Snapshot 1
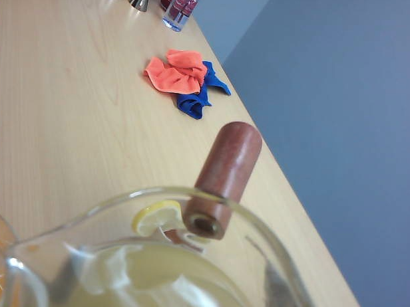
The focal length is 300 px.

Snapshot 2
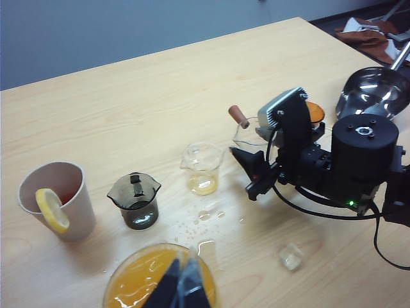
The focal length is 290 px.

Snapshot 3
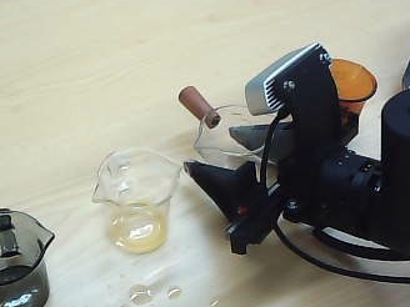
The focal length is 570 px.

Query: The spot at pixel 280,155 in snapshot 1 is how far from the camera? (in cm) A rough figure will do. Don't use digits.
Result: Two hundred one centimetres
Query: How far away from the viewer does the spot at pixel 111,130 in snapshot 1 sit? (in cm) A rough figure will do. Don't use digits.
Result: Forty-eight centimetres
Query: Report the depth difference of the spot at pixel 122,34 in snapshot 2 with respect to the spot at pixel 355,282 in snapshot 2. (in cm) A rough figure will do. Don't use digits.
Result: One hundred forty centimetres
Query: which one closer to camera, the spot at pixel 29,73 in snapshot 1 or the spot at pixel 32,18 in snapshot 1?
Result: The spot at pixel 29,73 in snapshot 1
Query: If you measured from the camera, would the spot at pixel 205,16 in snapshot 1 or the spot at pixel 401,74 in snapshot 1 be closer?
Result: The spot at pixel 401,74 in snapshot 1
